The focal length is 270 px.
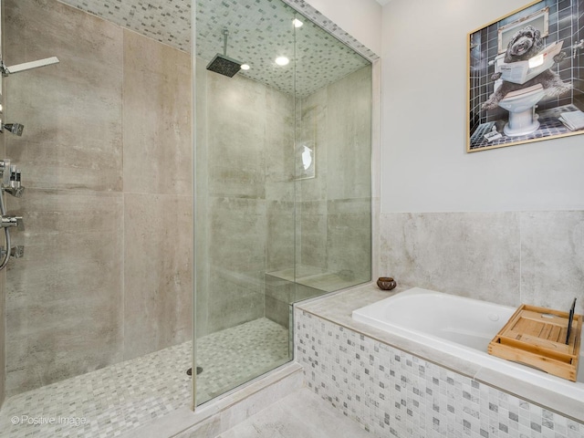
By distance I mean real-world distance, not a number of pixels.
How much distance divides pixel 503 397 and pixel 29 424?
7.04 feet

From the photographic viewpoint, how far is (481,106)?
182 cm

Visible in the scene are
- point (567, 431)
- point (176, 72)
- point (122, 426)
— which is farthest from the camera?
point (176, 72)

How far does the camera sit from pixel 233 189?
1.51m

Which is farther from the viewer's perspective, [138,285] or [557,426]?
[138,285]

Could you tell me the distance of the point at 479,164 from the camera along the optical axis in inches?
72.7

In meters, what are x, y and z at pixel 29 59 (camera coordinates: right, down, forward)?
(-1.60, -0.97, 1.66)

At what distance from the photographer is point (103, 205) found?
6.32ft

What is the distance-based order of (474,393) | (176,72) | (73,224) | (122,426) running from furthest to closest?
(176,72), (73,224), (122,426), (474,393)

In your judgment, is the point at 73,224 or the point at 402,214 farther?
the point at 402,214

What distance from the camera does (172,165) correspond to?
2.26 m

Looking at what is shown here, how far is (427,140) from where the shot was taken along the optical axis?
2.12 meters

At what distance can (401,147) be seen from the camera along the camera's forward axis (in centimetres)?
228

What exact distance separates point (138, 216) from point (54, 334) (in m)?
0.90

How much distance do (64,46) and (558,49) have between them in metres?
3.00

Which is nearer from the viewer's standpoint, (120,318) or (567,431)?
(567,431)

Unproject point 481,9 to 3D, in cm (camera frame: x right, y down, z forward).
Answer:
(127, -141, 183)

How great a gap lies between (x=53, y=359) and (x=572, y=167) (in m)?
3.31

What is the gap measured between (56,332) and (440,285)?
8.72 feet

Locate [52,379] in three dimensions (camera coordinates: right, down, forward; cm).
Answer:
(-152, 102, 173)

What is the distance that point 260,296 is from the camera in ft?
5.50

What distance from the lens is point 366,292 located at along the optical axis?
2139mm

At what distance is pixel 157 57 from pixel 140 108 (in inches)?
17.5
